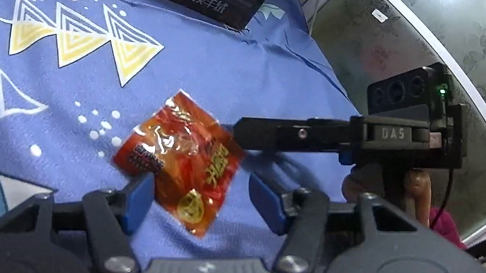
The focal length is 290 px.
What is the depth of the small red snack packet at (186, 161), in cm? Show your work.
Real size ≈ 7.1 cm
Edge pixels: (143, 122), (225, 196)
Apparent size = sqrt((225 - 143)^2 + (196 - 122)^2) = 110 px
Distance from the camera = focal length * real size / apparent size = 290 * 7.1 / 110 = 18.7 cm
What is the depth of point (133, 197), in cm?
11.1
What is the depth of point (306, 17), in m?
0.72
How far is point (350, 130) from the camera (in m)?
0.16
